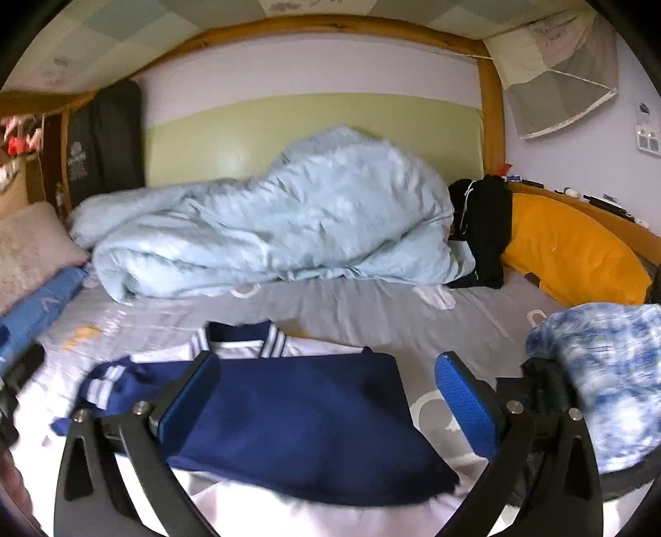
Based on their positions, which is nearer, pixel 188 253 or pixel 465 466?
pixel 465 466

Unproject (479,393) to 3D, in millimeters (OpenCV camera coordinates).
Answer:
(54, 44, 71)

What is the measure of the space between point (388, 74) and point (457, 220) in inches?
24.76

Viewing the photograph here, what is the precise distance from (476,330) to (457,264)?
0.20m

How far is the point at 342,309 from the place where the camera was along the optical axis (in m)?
0.51

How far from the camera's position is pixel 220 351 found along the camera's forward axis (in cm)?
39.6

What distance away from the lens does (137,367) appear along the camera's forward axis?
317 mm

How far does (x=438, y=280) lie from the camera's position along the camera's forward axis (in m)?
0.56

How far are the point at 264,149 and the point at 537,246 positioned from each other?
0.94 m

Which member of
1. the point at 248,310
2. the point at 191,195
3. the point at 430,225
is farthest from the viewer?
the point at 191,195

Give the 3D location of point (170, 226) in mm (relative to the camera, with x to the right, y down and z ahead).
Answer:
(-432, -120, 585)

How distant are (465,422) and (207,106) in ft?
3.59

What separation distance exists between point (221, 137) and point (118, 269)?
594mm

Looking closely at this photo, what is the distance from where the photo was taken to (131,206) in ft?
1.98

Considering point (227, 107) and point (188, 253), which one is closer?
point (188, 253)

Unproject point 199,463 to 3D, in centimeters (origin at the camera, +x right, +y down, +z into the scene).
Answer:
(-14.3, 21.1, 18.8)

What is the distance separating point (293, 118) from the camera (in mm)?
808

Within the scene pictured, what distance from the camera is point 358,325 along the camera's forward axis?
45.5cm

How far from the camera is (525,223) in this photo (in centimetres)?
56.8

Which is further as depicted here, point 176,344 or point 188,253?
point 188,253

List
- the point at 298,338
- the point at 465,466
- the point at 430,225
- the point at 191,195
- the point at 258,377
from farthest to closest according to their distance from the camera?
the point at 191,195
the point at 430,225
the point at 298,338
the point at 258,377
the point at 465,466

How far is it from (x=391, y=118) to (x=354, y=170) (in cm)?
47.4

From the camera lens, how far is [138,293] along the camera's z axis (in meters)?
0.56
